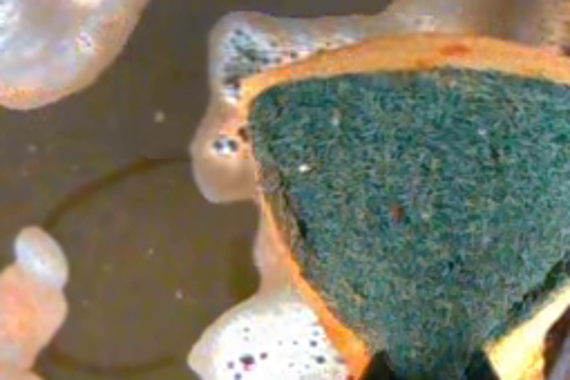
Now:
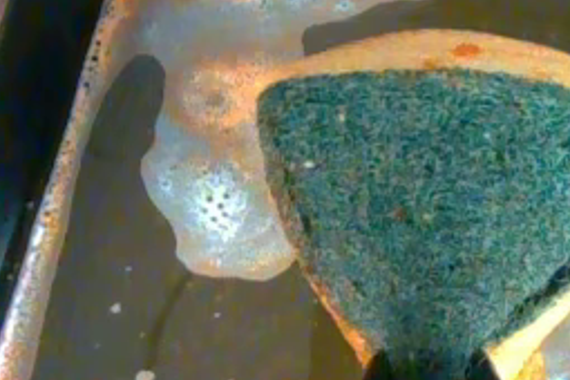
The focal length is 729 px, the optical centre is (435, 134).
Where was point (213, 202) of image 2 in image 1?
out of view
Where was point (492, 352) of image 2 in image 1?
on the gripper
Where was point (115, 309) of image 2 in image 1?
out of view
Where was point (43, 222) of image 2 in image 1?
out of view
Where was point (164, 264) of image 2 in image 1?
out of view
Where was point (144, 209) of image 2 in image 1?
out of view
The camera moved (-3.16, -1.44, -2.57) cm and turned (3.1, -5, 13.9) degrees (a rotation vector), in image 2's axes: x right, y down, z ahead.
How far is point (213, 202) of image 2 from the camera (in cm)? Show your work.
Same point in image 1: out of view, so can't triangulate
Estimated depth ≈ 20.1 cm
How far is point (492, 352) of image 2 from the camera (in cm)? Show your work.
Same point in image 1: it moves with the camera, so can't triangulate
Estimated depth ≈ 8.7 cm
